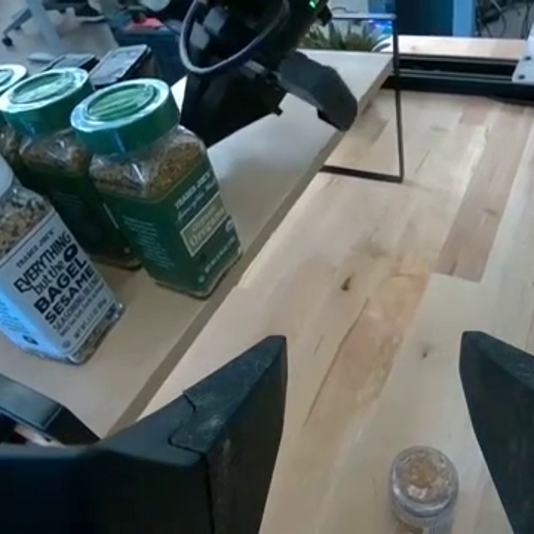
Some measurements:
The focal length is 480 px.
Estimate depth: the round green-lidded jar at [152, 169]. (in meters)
Close to 0.211 m.
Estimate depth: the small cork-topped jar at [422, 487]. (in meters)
Close to 0.269 m.
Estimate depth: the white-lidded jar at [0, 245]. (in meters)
Close to 0.195 m.
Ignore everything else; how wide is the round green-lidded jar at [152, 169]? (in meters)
Roughly 0.053 m.
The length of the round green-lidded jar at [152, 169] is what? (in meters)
Maybe 0.109 m.
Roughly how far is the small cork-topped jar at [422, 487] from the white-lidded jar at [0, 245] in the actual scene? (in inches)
Roughly 9.5 in.
